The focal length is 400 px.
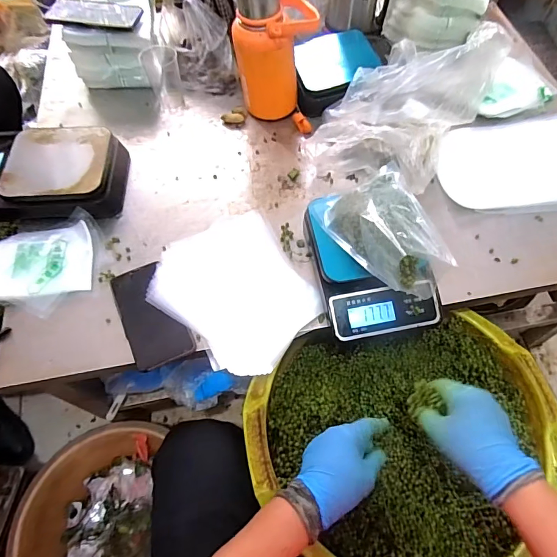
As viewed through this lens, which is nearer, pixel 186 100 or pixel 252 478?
pixel 252 478

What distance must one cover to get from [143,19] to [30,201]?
0.428m

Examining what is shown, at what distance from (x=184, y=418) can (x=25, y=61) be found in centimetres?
119.2

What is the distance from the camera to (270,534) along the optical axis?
364mm

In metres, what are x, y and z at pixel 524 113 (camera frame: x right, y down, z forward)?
(0.471, -0.313, 0.738)

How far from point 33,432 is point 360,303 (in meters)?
0.825

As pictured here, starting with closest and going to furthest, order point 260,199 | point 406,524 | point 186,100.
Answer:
point 406,524 < point 260,199 < point 186,100

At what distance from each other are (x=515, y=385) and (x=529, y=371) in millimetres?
31

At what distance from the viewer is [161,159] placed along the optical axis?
731 millimetres

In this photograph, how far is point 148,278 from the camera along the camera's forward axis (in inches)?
22.90

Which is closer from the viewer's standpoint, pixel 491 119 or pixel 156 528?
pixel 156 528

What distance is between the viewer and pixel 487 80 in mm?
674

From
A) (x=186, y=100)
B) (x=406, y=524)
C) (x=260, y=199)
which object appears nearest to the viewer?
(x=406, y=524)

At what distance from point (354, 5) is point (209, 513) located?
3.068 ft

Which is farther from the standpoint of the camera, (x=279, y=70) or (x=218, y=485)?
(x=279, y=70)

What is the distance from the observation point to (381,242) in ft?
1.511

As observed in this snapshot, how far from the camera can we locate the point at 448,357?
603mm

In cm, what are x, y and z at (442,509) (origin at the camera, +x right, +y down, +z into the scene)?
(20.8, 29.3, 48.3)

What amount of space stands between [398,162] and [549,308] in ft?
1.543

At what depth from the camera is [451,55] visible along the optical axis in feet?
2.118

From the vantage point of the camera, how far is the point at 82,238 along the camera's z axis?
0.614m

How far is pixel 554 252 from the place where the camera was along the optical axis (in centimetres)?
58.4

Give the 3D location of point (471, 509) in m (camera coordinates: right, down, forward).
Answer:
(0.239, 0.286, 0.469)
